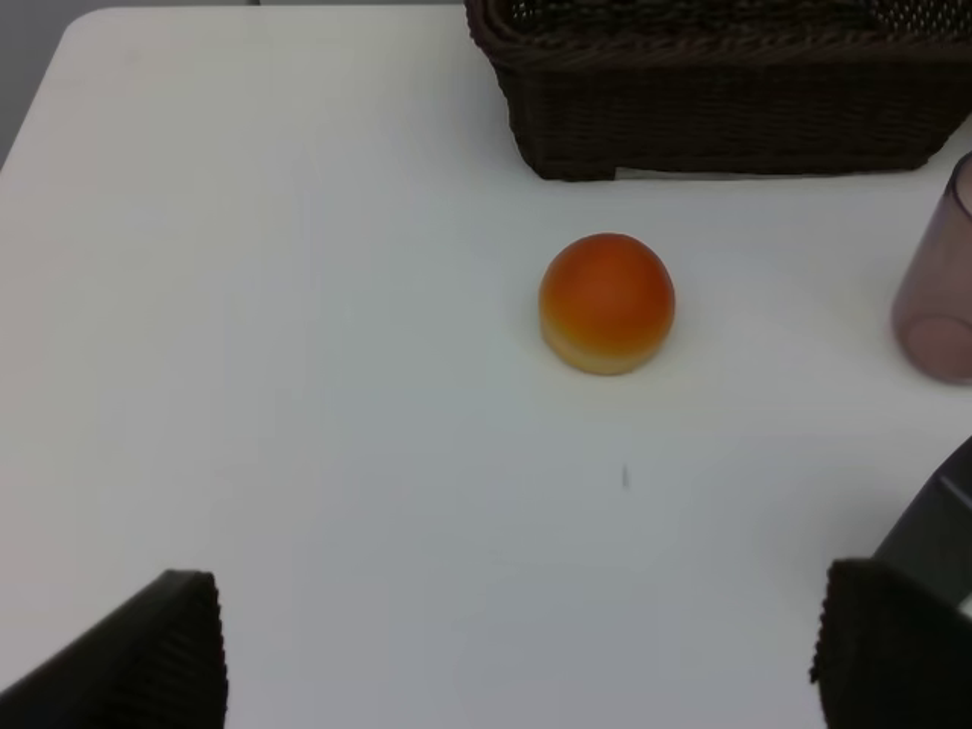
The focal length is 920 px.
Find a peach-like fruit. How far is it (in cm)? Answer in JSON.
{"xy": [606, 301], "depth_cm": 42.4}
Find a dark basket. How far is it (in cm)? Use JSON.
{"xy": [729, 91], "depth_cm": 46.3}
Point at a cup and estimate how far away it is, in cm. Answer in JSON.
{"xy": [937, 289], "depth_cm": 41.1}
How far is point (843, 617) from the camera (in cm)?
11.4
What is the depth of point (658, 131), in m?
0.489
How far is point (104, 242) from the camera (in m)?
0.498
